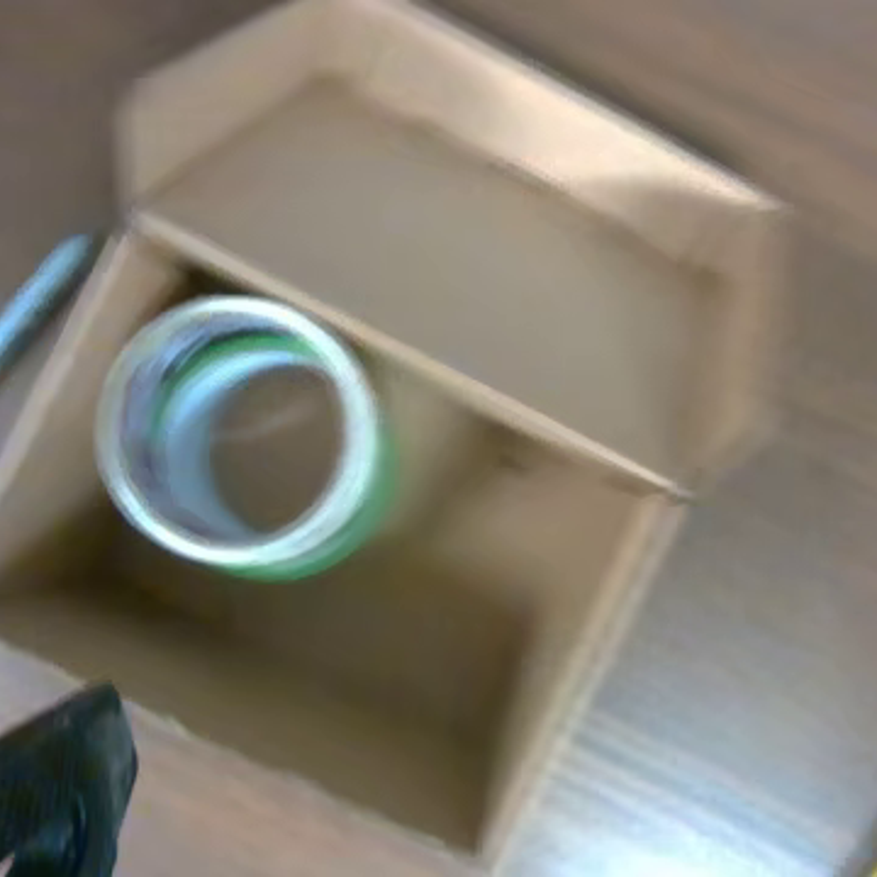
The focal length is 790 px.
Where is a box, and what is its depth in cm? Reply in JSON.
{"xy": [371, 179], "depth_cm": 29.2}
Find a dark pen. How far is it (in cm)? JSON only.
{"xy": [47, 288], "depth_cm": 33.7}
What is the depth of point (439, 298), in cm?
26.9
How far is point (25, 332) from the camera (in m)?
0.341
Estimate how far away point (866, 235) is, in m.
0.363
